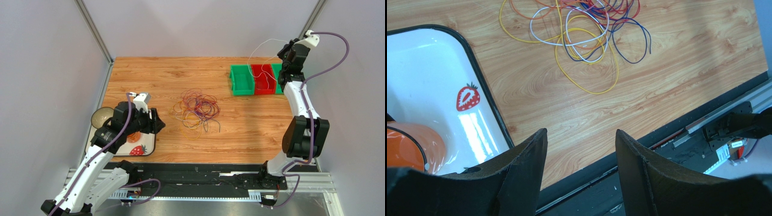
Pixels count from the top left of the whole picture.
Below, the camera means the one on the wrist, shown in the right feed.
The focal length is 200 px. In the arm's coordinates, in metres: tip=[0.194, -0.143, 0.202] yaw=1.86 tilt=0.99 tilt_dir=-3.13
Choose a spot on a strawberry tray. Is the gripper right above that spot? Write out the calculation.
Strawberry tray: at (432, 67)
Spot straight below the gripper: (538, 126)
Offset right in the picture ≈ -0.152 m
Offset up in the picture ≈ 0.083 m
Picture right, in the arm's axes = (cos(yaw), sin(yaw)) = (cos(1.86), sin(1.86)) = (-0.285, 0.958)
Picture up, in the arm's axes = (-sin(yaw), cos(yaw)) = (-0.958, -0.285)
Move = offset right · picture right + offset up · picture up = -0.152 · (-0.285, 0.958) + 0.083 · (-0.958, -0.285) = (-0.036, -0.169) m
Goal = tip + move = (0.194, -0.143) + (-0.036, -0.169) = (0.158, -0.312) m
Length of the move = √((-0.036)² + (-0.169)²) = 0.173 m
Lined up (within 0.02 m)? 0.173 ≥ 0.02, so no
